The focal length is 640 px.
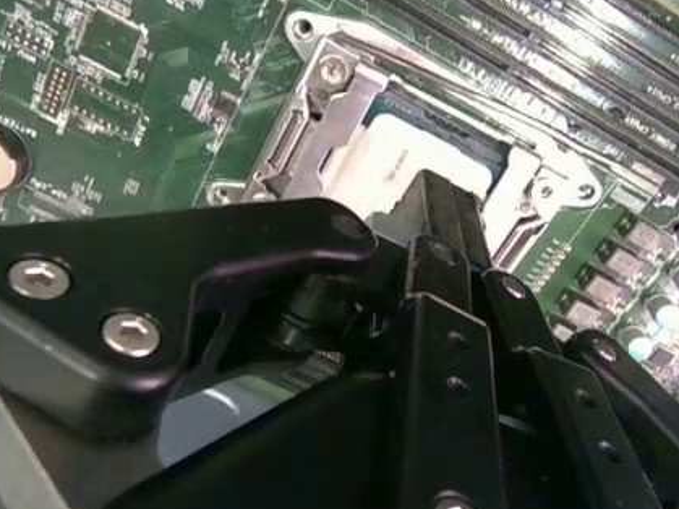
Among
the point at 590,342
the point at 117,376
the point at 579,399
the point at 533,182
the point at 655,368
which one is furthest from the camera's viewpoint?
the point at 655,368

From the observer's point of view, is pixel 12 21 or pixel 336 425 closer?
pixel 336 425

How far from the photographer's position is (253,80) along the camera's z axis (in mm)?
185

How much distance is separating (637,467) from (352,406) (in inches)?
1.52

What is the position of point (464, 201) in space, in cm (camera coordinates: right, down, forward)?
(3.0, -1.2, 15.0)

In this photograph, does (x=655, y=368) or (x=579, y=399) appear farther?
(x=655, y=368)

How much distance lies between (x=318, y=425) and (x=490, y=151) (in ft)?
0.41

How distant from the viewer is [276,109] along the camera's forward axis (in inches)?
7.41

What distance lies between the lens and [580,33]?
6.63 inches

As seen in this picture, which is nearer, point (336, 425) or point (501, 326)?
point (336, 425)

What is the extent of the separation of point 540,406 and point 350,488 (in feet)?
0.12

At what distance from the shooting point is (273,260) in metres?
0.10

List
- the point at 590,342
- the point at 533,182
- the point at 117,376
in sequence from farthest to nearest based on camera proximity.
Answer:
the point at 533,182 > the point at 590,342 > the point at 117,376

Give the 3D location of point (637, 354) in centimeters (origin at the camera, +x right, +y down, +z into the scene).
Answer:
(9.8, 3.3, 20.4)

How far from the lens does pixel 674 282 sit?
197mm

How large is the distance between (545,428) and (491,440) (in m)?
0.02

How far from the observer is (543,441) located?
8.7cm

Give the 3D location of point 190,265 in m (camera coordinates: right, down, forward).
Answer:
(-0.019, 0.001, 0.086)

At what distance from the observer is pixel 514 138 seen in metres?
0.18

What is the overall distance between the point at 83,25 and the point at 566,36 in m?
0.13

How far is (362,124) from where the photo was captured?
0.18m

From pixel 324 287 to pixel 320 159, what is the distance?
87mm

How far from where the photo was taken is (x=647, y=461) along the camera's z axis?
0.10 meters
